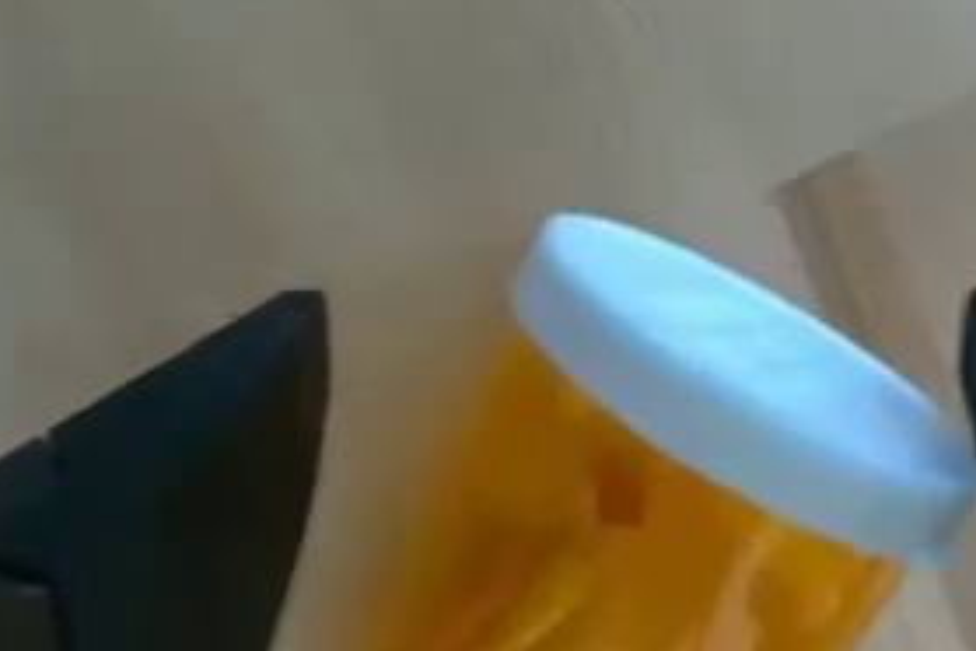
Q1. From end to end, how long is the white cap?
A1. 43 millimeters

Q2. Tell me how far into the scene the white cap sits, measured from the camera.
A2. 93 millimeters

